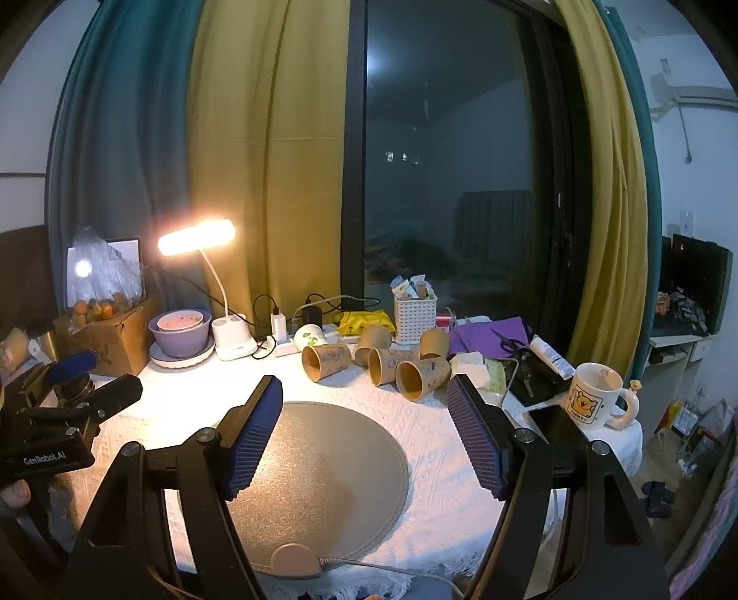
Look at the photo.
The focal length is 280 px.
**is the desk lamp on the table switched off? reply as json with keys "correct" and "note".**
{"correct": false, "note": "the desk lamp is switched on and glowing"}

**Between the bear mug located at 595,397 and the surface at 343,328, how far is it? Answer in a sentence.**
In the real scene, the surface at 343,328 and the bear mug located at 595,397 are separated by 55.3 centimetres, point to point.

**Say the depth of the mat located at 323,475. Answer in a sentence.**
The range from the camera to the mat located at 323,475 is 31.1 centimetres.

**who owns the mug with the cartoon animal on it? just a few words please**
can't tell from the photo

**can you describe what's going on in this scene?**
a table with a white cloth stands by a dark window framed by curtains, with a lit desk lamp on the left. brown cups, a white basket, a mug and other odds and ends are gathered toward the back and right, and a round grey mat lies in front. black gripper jaws reach in from the bottom of the view.

